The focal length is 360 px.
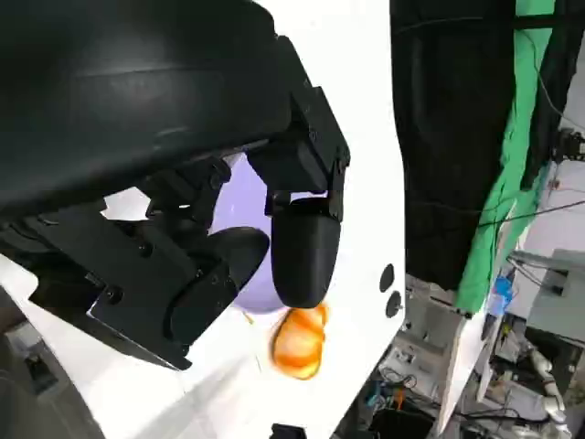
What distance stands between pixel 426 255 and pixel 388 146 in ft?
1.848

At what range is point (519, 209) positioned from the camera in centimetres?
112.9

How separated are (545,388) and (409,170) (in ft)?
6.264

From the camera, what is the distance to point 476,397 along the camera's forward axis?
2.899 meters

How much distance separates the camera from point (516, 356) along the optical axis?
2.615m

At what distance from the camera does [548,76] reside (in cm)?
91.5

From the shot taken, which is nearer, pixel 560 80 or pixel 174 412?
pixel 174 412

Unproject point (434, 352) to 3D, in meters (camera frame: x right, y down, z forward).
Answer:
(0.550, 0.530, 1.436)

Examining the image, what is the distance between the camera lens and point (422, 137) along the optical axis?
910 mm

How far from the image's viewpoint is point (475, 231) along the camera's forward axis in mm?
928

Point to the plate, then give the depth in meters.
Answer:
(242, 192), 0.348 meters

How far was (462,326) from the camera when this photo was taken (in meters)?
1.152

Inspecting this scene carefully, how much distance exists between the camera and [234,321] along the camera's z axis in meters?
0.380

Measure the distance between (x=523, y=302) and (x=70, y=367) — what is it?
240.8cm

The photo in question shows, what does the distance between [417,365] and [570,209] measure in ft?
5.064

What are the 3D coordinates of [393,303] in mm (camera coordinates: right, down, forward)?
(196, 168, 734)

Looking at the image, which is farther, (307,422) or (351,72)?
(307,422)

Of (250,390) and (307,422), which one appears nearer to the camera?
(250,390)
